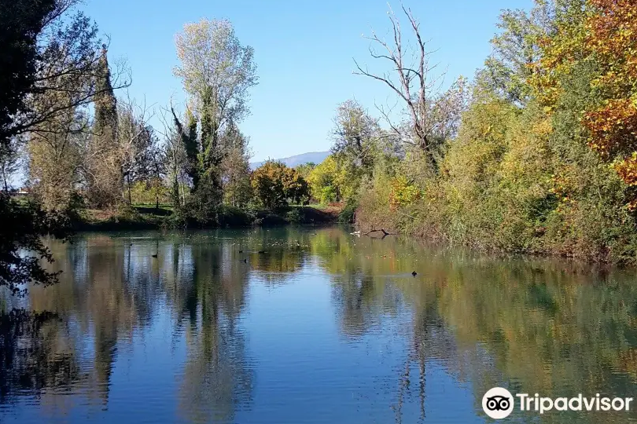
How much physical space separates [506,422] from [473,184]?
71.2 ft

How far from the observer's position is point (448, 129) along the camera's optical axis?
36410mm

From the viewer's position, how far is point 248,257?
27.5 metres

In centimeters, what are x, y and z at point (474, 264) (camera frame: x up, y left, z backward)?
(-194, -579, -2391)

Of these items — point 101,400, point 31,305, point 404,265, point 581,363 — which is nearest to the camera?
point 101,400

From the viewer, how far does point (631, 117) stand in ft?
54.0

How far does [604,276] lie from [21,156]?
36226mm

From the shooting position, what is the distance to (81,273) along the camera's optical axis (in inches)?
833

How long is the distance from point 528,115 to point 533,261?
624cm

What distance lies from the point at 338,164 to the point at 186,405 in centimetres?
5502

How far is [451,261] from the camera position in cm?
2522

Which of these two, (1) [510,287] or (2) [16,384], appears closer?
(2) [16,384]

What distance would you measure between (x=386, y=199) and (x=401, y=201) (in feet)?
9.63

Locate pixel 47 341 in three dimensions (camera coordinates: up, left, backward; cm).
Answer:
(-231, 483, -1134)

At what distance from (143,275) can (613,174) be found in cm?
1545

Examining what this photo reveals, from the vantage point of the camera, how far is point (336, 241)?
123 feet

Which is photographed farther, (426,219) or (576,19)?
(426,219)

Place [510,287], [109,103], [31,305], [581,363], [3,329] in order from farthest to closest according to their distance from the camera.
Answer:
[109,103] > [510,287] > [31,305] > [3,329] > [581,363]

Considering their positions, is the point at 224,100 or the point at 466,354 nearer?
the point at 466,354

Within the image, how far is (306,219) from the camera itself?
61.3 meters

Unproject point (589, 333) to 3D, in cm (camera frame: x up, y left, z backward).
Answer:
(-229, -511, -1222)

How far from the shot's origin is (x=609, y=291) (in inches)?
656

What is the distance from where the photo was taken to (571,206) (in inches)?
889
